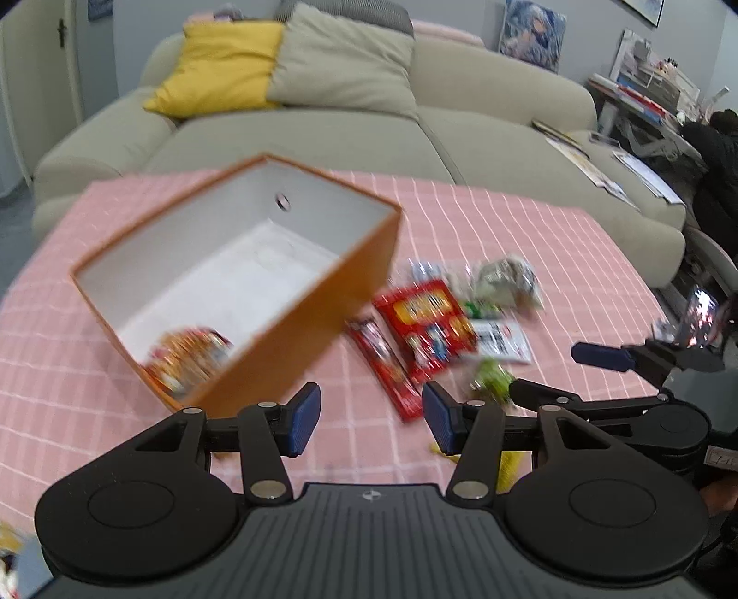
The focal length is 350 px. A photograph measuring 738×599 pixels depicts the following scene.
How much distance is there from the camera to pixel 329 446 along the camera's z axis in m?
0.295

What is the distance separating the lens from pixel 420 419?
32.4 cm

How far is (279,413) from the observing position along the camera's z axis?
0.110 m

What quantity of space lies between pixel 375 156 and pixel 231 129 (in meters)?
0.378

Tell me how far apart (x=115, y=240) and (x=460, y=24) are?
150.0 cm

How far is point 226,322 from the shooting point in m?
0.365

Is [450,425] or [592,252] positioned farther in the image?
[592,252]

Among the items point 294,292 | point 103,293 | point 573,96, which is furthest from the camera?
point 573,96

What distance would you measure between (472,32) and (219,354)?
61.22 inches

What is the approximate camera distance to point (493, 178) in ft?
2.381

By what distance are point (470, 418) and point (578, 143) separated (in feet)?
4.663

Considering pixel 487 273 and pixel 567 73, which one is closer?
pixel 487 273

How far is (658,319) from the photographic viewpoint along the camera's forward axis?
0.489 metres

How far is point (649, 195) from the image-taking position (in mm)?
867

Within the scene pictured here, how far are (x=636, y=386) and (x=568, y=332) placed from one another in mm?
141

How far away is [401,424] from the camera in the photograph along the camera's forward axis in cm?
31.8

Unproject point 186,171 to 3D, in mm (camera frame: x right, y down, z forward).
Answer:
(-382, -285, 598)

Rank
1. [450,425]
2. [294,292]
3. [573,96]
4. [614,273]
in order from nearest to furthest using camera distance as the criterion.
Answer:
[450,425], [294,292], [614,273], [573,96]

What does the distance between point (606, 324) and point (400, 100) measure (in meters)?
0.819

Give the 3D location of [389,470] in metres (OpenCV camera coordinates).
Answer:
(0.016, 0.146, 0.287)

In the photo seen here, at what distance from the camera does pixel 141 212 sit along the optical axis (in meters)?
0.478

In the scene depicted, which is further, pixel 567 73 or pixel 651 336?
pixel 567 73

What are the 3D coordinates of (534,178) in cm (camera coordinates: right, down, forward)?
(41.8, -33.4, 76.9)
